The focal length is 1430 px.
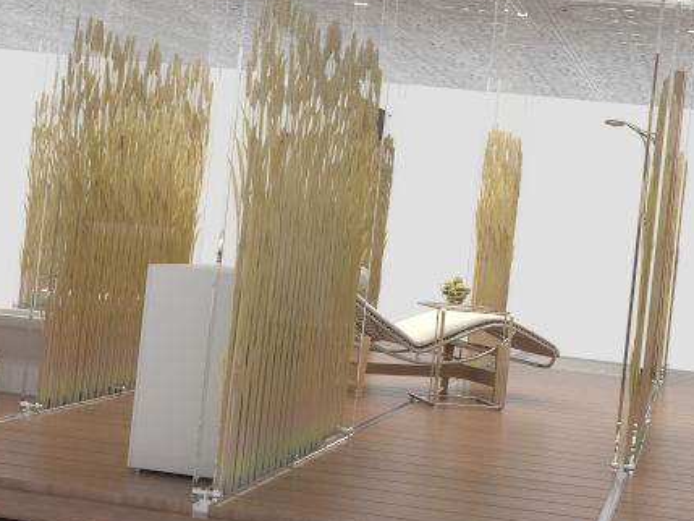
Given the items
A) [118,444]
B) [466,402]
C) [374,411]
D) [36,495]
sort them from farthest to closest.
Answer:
[466,402] → [374,411] → [118,444] → [36,495]

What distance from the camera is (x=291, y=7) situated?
4875 mm

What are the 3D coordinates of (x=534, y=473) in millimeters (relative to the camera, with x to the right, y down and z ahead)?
(773, 876, 5881)

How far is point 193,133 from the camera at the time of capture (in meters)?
7.64

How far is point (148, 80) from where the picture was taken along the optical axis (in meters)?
6.97

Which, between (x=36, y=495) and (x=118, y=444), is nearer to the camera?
(x=36, y=495)

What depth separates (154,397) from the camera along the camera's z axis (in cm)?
509

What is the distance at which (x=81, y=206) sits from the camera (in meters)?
6.42

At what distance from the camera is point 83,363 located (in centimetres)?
662

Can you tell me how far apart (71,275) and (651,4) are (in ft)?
18.9

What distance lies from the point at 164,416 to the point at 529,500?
1.36 metres

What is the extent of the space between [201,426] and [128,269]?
243cm

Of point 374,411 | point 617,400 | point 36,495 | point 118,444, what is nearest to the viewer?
point 36,495

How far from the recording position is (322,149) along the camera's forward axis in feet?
17.8

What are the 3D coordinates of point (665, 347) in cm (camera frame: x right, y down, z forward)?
(231, 63, 1026)

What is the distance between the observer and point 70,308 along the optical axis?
253 inches

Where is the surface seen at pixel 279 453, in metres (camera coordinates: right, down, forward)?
(-0.25, 0.71, 5.31)

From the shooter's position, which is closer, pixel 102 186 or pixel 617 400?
pixel 102 186

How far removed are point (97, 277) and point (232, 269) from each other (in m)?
2.03

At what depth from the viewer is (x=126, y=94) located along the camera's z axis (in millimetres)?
6756

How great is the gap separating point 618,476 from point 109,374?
2.47 metres

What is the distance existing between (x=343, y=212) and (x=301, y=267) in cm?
58

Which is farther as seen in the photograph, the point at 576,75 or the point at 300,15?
the point at 576,75
